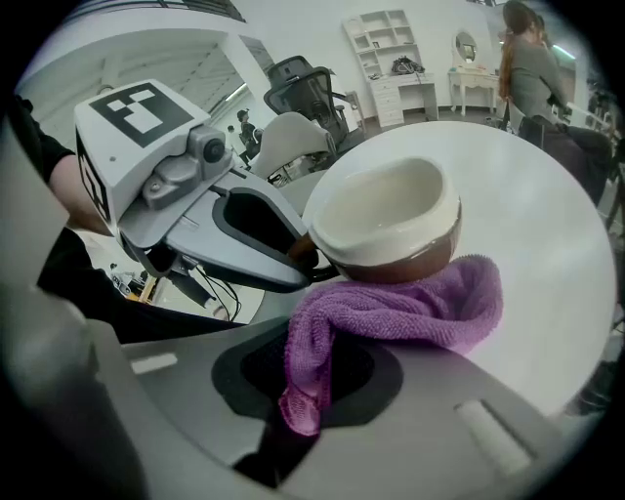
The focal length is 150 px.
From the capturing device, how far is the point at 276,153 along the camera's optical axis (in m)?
0.77

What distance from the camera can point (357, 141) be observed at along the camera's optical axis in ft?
5.26

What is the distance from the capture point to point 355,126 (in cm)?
153.7

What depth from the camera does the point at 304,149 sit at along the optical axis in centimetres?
74.8

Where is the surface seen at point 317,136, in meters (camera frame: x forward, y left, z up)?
(0.644, -0.022, 0.540)

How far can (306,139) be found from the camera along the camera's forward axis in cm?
69.3

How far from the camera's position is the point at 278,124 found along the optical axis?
680 millimetres

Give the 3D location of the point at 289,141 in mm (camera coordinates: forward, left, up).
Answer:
(726, 133, 577)

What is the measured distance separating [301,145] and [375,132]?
1.85 meters

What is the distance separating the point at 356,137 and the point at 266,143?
4.554ft

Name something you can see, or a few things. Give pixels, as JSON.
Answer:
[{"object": "purple cloth", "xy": [399, 313]}]

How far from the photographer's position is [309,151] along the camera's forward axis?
75.4cm

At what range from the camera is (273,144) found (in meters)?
0.74
